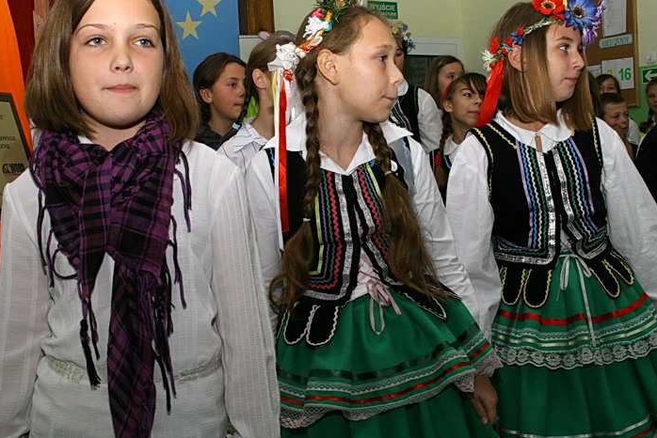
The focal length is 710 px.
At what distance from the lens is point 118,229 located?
1244 millimetres

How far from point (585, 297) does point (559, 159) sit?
416 millimetres

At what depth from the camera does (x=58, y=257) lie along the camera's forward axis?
1284 mm

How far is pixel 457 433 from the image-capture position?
167 centimetres

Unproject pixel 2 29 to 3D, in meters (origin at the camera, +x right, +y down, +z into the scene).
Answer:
(-1.06, -0.62, 2.34)

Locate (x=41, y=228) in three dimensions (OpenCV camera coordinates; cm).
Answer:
(-51, 2, 129)

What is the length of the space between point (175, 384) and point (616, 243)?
1.44m

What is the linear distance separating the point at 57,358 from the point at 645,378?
4.90 ft

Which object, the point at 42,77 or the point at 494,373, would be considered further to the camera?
the point at 494,373

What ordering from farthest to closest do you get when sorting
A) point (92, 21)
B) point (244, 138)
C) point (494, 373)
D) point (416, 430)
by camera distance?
point (244, 138), point (494, 373), point (416, 430), point (92, 21)

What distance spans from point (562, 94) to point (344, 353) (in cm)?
108

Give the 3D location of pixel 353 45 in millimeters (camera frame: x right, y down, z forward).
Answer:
(64, -447, 1823)

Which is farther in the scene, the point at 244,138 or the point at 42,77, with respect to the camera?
the point at 244,138

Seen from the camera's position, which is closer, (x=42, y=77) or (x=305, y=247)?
(x=42, y=77)

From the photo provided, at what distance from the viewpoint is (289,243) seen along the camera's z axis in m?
1.76

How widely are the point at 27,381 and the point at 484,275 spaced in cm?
122

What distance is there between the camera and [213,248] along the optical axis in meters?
1.32

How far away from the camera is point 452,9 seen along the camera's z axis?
6888 millimetres

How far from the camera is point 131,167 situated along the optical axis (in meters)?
1.27

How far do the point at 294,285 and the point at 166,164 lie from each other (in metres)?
0.57

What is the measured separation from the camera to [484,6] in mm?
6665

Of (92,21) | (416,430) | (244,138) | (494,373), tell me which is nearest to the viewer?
(92,21)

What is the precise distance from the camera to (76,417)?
127 cm
